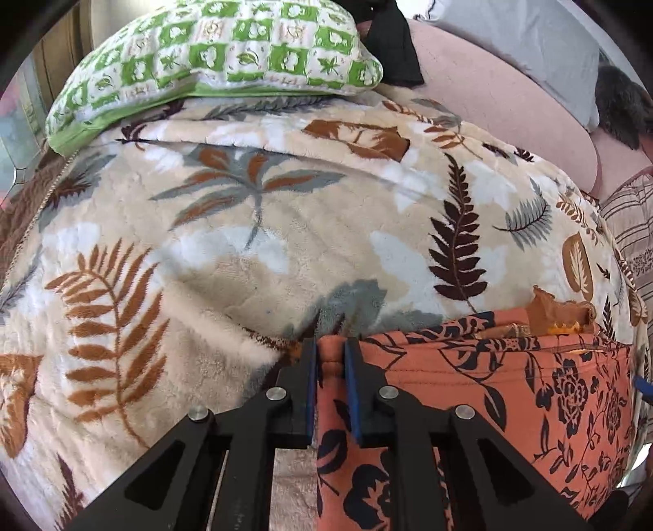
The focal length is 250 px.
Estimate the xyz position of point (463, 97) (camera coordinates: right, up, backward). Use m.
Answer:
(0.253, 0.336, -0.313)

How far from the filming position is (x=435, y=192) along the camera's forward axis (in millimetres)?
233

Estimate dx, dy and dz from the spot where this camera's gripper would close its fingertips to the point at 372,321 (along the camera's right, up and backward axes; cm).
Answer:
(3.1, 0.9, -2.9)

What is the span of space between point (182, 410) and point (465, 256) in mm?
247

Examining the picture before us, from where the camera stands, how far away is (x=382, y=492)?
0.086 metres

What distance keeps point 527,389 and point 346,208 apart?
0.202 m

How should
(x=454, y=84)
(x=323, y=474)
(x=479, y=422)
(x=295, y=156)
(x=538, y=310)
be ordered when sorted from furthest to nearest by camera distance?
(x=454, y=84) > (x=295, y=156) > (x=538, y=310) > (x=323, y=474) > (x=479, y=422)

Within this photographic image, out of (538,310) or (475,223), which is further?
(475,223)

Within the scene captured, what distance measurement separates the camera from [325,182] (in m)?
0.214

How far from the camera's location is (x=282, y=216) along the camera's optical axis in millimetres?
187

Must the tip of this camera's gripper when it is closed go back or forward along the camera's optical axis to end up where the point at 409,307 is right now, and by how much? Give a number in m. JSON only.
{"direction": "forward", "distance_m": 0.039}

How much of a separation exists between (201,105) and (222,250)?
0.252 m

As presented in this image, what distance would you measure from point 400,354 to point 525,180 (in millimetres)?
414

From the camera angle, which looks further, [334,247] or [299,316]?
[334,247]

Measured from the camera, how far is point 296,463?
10.8 cm

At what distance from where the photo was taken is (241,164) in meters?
0.210

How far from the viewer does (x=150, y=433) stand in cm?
9.3

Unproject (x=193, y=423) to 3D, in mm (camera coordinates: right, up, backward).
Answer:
(-41, -44, -60)

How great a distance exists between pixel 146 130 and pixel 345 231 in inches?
11.09

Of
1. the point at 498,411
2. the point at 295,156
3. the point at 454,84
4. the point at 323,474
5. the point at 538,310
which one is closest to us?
the point at 323,474

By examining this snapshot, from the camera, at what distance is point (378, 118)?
297mm

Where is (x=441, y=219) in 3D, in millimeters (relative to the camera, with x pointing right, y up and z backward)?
(113, 60, -219)

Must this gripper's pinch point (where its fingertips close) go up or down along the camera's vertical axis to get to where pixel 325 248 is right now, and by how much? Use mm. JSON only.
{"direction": "up", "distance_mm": 59}

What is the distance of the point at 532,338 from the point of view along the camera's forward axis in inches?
5.72

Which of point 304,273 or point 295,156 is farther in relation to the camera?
point 295,156

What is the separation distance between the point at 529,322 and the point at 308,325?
185 millimetres

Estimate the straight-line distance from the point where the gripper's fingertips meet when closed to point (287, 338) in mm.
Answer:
26
